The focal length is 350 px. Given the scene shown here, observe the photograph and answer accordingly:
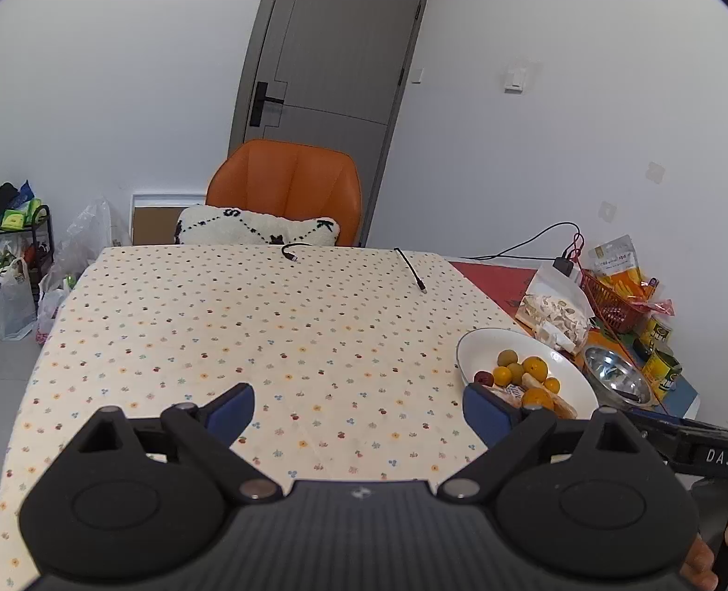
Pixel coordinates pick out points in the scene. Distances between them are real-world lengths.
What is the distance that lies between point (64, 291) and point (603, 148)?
203.9cm

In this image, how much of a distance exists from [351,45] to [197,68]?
2.583 ft

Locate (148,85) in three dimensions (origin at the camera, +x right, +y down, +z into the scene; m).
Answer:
(-1.011, -0.999, 1.175)

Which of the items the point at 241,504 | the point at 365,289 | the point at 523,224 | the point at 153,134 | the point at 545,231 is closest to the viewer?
the point at 241,504

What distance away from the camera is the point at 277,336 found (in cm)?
40.1

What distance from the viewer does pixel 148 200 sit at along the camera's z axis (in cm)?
145.1

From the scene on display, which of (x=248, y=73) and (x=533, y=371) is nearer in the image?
(x=533, y=371)

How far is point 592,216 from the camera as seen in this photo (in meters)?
0.855

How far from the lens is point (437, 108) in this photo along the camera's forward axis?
4.841ft

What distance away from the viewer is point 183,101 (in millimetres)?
1305

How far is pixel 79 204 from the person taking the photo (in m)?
1.277

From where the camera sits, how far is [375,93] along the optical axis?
1.675 metres

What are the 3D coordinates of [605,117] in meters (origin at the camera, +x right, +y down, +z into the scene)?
(0.732, -0.546, 0.757)

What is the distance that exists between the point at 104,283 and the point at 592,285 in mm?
1040

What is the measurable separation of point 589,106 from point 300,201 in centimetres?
98.5

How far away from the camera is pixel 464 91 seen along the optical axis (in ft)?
4.263

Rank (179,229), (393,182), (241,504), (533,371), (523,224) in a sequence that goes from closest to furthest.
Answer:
1. (241,504)
2. (533,371)
3. (179,229)
4. (523,224)
5. (393,182)

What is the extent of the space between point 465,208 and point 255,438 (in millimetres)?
1304

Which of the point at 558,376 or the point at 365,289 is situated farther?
the point at 365,289

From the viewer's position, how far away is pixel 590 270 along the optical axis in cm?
82.0

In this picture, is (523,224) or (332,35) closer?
(523,224)

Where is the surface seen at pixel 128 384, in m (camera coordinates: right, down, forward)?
(-0.227, 0.085, 0.271)

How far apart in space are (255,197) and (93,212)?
2.917ft
